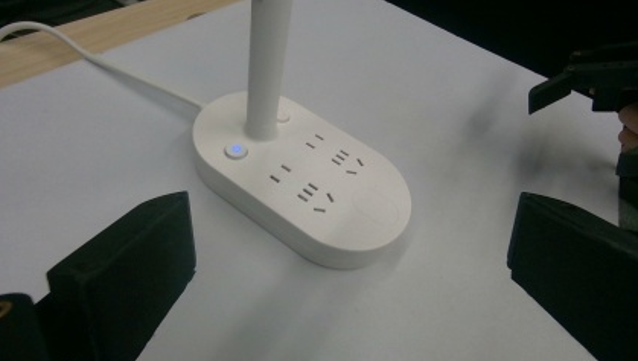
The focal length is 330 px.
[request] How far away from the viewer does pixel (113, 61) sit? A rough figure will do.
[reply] The camera's distance to pixel (113, 61) comes out to 320 millimetres.
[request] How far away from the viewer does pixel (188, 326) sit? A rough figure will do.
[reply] The camera's distance to pixel (188, 326) comes out to 192 millimetres.
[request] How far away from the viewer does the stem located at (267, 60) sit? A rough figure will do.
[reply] The camera's distance to the stem located at (267, 60) comes out to 198 millimetres.
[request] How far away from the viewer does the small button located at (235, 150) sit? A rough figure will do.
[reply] The camera's distance to the small button located at (235, 150) comes out to 237 millimetres.
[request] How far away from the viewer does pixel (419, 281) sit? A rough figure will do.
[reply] The camera's distance to pixel (419, 281) comes out to 239 millimetres.
